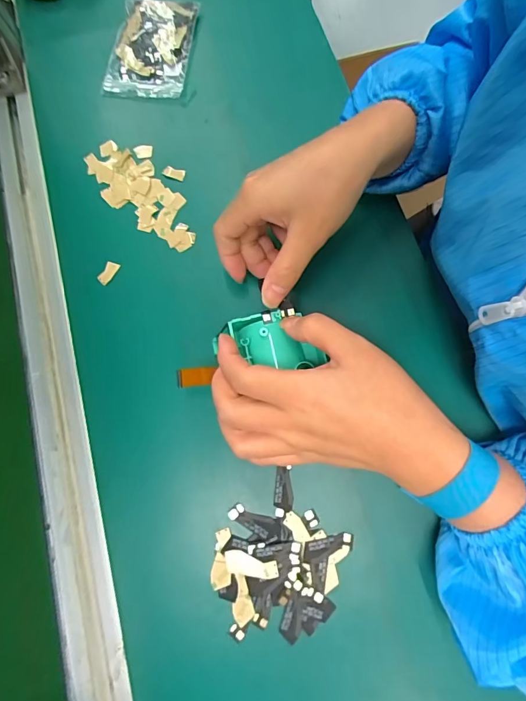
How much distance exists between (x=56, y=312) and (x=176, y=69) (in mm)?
253

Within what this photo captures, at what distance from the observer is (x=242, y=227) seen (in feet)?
0.930

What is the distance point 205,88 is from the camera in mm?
377

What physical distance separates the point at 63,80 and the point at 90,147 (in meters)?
0.086

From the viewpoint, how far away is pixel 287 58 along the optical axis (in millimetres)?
392

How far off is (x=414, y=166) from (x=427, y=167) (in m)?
0.011

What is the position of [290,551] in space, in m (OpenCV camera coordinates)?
(0.021, 0.136, 0.300)

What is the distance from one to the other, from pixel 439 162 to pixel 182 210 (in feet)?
0.706

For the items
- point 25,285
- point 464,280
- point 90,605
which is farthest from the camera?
point 25,285

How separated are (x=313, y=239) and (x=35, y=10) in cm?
40.1

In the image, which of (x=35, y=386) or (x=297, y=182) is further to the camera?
(x=35, y=386)

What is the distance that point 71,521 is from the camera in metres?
0.318

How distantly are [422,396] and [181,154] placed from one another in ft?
0.967

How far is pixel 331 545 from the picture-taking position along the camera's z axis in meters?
0.300

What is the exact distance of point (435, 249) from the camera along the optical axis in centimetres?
27.9

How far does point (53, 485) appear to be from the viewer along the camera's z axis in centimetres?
32.3

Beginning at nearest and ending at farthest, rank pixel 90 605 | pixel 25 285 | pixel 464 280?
1. pixel 464 280
2. pixel 90 605
3. pixel 25 285

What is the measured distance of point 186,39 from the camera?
1.227 ft

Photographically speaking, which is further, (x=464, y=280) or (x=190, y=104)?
(x=190, y=104)

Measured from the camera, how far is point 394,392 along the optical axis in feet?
0.791

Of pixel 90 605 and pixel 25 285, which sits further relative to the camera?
pixel 25 285

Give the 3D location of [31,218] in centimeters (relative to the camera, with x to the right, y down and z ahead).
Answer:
(-20.2, -12.0, 36.1)

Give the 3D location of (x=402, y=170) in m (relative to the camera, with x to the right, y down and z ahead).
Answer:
(0.113, -0.147, 0.304)
